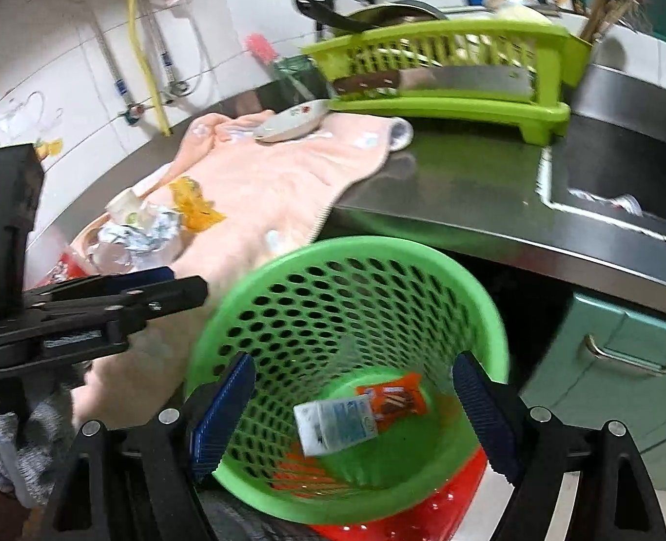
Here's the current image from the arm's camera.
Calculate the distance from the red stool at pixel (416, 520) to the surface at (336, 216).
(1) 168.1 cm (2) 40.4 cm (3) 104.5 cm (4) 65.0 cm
2
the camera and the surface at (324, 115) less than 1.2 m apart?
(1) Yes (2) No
1
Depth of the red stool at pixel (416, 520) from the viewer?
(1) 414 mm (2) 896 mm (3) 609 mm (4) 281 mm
4
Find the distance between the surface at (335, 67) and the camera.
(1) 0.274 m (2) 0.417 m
2
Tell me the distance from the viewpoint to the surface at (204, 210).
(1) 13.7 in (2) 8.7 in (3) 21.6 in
1
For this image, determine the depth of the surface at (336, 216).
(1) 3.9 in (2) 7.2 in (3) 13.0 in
3
